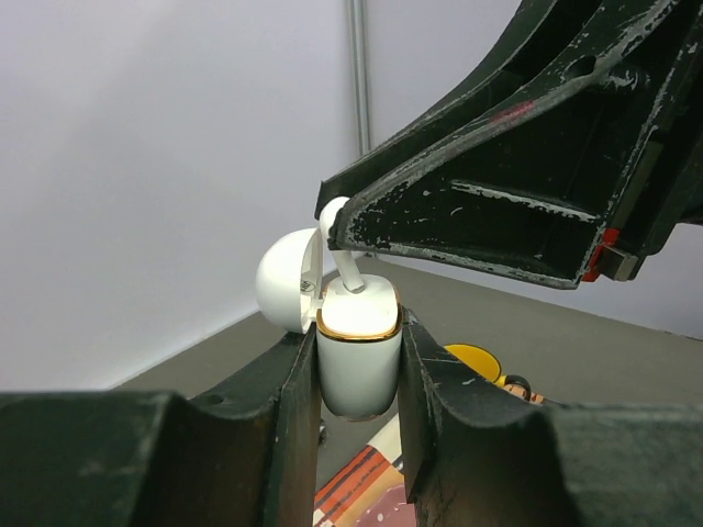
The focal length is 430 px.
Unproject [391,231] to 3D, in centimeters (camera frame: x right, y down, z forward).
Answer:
(1.0, -1.0, 13.0)

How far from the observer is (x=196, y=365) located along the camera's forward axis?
690 millimetres

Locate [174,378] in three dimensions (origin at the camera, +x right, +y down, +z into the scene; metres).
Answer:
(-0.285, 0.177, 0.663)

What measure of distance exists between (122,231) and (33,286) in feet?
0.445

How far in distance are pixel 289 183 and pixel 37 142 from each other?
43.2 cm

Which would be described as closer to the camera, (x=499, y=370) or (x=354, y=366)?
(x=354, y=366)

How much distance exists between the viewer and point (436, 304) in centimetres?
81.5

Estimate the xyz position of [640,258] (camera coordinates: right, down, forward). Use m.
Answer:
(0.092, -0.002, 0.138)

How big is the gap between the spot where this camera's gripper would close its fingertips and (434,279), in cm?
78.6

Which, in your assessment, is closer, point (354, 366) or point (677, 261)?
point (354, 366)

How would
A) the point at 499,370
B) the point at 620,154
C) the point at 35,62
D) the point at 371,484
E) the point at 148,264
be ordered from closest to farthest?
the point at 620,154
the point at 371,484
the point at 499,370
the point at 35,62
the point at 148,264

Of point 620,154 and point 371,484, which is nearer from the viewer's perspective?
point 620,154

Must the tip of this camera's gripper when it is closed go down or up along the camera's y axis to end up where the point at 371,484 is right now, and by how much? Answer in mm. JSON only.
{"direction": "down", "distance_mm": 215}

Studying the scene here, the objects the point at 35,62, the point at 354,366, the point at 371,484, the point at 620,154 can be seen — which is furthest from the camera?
the point at 35,62

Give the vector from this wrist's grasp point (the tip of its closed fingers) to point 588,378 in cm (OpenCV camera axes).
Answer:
(32.1, 14.0, 44.5)

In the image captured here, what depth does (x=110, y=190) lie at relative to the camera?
622 millimetres

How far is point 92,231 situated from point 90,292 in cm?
9.2

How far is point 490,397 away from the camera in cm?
7.6

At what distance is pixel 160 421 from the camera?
3.4 centimetres

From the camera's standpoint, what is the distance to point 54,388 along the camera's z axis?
24.33 inches

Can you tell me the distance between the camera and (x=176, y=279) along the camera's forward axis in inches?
28.81

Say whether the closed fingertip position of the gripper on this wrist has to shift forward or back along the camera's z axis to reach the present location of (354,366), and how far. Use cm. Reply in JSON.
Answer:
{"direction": "back", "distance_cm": 4.4}

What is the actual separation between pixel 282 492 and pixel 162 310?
731mm

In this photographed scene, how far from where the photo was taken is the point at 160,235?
694mm

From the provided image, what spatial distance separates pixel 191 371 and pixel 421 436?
669 millimetres

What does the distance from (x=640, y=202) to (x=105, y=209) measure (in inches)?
26.43

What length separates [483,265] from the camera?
0.453ft
